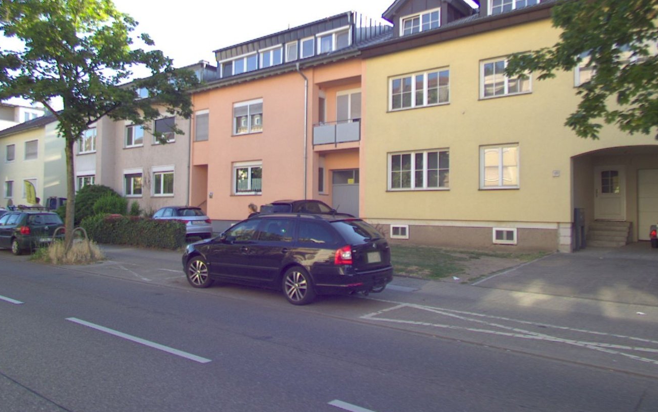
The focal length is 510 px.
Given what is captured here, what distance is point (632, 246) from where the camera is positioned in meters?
17.7

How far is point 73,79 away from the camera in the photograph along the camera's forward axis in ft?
43.9

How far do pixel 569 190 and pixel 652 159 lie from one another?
19.1 feet

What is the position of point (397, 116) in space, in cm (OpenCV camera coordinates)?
(264, -341, 2011)

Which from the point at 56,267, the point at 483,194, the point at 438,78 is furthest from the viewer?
the point at 438,78

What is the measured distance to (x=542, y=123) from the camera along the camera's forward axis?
17082 mm

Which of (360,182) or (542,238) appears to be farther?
(360,182)

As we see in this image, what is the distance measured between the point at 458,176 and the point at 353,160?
5.46 m

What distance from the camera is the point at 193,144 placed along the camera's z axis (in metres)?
27.6

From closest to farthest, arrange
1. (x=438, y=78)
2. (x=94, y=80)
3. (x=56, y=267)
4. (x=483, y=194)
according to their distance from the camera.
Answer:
(x=94, y=80), (x=56, y=267), (x=483, y=194), (x=438, y=78)

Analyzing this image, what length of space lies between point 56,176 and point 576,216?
123 ft

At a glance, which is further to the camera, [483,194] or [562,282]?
[483,194]

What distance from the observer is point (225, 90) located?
2594cm

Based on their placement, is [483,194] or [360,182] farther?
[360,182]

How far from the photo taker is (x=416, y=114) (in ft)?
64.6

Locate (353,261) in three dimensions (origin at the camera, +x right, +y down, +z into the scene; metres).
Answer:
(0.36, 0.83, 7.95)

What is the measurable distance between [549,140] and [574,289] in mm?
8000

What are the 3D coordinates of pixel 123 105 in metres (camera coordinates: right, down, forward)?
(-5.84, -2.77, 13.83)

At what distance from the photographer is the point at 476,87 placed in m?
18.3

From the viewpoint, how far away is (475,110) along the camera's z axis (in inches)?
722

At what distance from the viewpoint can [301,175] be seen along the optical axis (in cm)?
2291

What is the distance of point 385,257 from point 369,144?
1267cm

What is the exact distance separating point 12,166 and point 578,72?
1718 inches
